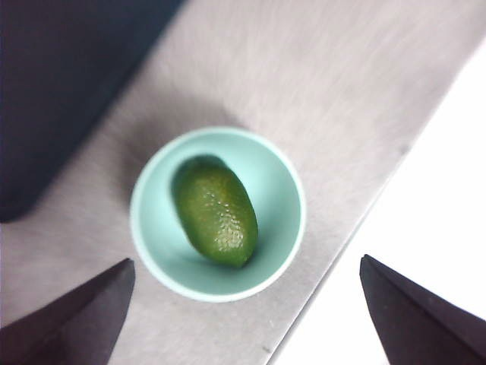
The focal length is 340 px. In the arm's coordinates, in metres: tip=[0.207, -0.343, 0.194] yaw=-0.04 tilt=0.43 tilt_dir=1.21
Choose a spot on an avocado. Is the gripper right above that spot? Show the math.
Avocado: pixel (216, 216)
Going straight down, the gripper lands at: (225, 232)
Gap right in the picture: about -0.006 m
Gap up in the picture: about 0.012 m
Picture right, in the arm's axes = (cos(yaw), sin(yaw)) = (cos(-0.04), sin(-0.04)) = (0.999, -0.040)
Picture up, in the arm's axes = (-sin(yaw), cos(yaw)) = (0.040, 0.999)
Move = gap right * picture right + gap up * picture up = -0.006 * (0.999, -0.040) + 0.012 * (0.040, 0.999) = (-0.006, 0.012) m
Goal = tip + move = (0.207, -0.343) + (-0.006, 0.012) = (0.201, -0.331) m
Distance to move = sqrt((-0.006)^2 + 0.012^2) = 0.013 m
Lined up (within 0.02 m)? 0.013 < 0.02, so yes
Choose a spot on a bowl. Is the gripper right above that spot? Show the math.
Bowl: pixel (269, 178)
Going straight down, the gripper lands at: (225, 232)
Gap right in the picture: about 0.035 m
Gap up in the picture: about 0.039 m
Picture right, in the arm's axes = (cos(yaw), sin(yaw)) = (cos(-0.04), sin(-0.04)) = (0.999, -0.040)
Picture up, in the arm's axes = (-sin(yaw), cos(yaw)) = (0.040, 0.999)
Move = gap right * picture right + gap up * picture up = 0.035 * (0.999, -0.040) + 0.039 * (0.040, 0.999) = (0.037, 0.038) m
Goal = tip + move = (0.207, -0.343) + (0.037, 0.038) = (0.244, -0.305) m
Distance to move = sqrt(0.037^2 + 0.038^2) = 0.053 m
Lined up (within 0.02 m)? 0.053 >= 0.02, so no
